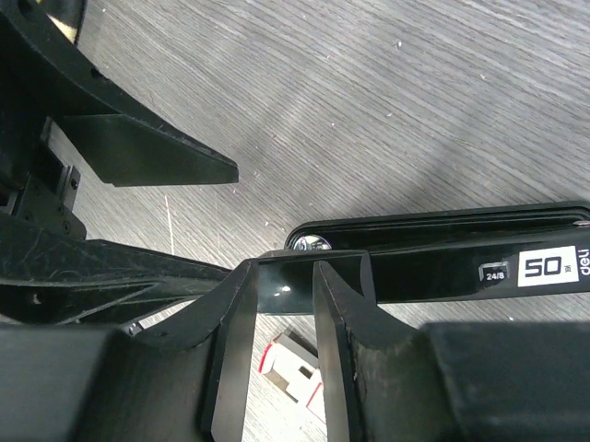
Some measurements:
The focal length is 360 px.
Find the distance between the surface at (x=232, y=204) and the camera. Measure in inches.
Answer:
10.2 inches
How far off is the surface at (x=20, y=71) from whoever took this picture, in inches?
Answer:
5.4 inches
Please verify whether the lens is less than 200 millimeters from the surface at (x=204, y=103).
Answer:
no
